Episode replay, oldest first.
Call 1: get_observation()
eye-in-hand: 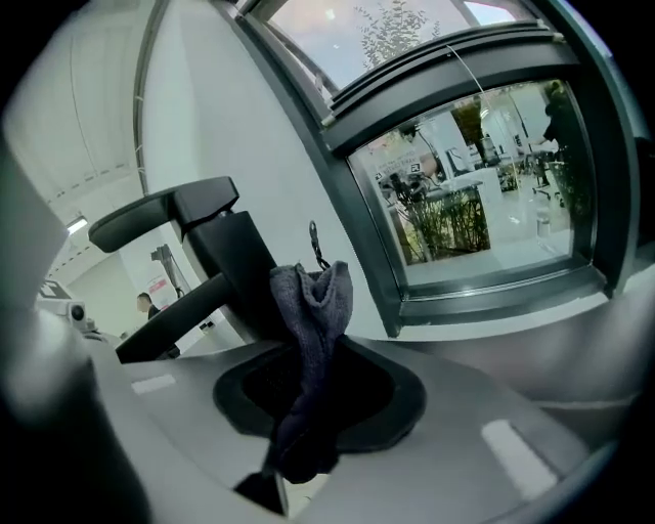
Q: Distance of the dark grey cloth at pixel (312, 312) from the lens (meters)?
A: 0.090
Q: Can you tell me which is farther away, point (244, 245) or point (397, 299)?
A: point (397, 299)
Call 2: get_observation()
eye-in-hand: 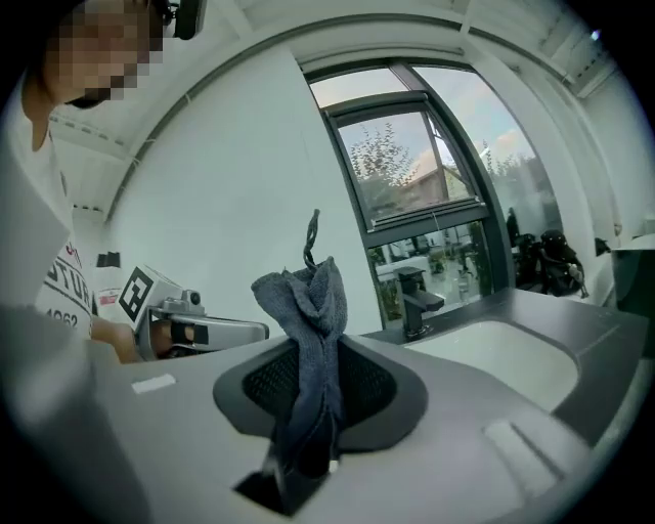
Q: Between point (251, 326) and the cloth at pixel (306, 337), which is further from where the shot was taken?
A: point (251, 326)
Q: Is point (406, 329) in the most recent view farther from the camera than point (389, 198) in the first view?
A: no
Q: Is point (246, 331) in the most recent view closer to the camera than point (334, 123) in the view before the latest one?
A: yes
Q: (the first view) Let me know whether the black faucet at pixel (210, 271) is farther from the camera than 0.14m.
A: no
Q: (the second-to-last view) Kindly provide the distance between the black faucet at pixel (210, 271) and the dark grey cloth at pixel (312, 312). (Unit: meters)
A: 0.065
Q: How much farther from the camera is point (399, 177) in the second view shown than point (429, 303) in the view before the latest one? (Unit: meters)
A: 0.281
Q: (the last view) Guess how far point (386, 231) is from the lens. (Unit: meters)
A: 0.714
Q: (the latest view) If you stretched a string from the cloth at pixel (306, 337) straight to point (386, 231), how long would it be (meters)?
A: 0.722
